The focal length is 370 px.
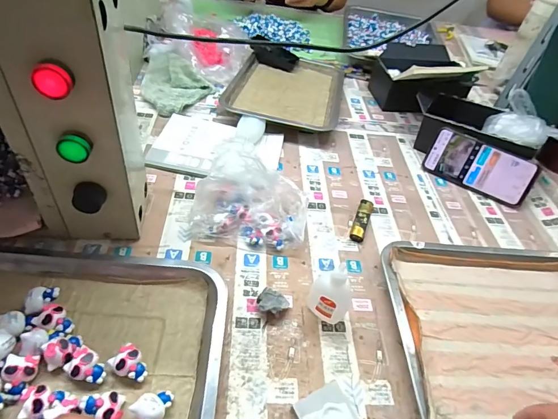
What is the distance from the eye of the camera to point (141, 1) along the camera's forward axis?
28.65 inches

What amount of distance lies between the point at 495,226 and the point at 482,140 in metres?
0.144

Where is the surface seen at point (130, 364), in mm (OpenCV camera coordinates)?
(-135, 140, 336)

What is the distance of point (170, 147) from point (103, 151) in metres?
0.221

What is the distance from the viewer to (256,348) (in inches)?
15.07

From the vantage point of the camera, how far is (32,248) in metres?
0.428

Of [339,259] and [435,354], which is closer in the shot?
[435,354]

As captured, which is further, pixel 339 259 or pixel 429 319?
pixel 339 259

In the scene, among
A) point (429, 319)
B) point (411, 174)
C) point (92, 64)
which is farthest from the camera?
point (411, 174)

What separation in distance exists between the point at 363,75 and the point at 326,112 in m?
0.208

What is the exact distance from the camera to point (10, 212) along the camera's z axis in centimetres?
44.8

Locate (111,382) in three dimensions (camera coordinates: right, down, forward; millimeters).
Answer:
(-152, 157, 338)

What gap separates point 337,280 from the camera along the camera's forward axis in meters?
0.375

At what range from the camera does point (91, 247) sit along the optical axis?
0.442 m

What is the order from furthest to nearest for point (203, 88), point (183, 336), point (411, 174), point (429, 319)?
1. point (203, 88)
2. point (411, 174)
3. point (429, 319)
4. point (183, 336)

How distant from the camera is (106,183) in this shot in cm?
38.9

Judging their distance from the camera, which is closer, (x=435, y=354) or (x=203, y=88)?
(x=435, y=354)

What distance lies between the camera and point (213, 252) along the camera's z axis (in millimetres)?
463

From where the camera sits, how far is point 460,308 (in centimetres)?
45.0

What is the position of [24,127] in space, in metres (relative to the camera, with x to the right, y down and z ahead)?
(-0.233, -0.075, 0.341)

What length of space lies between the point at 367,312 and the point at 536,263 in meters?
0.255

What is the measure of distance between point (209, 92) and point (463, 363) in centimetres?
60.1

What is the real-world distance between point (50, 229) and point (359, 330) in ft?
1.222
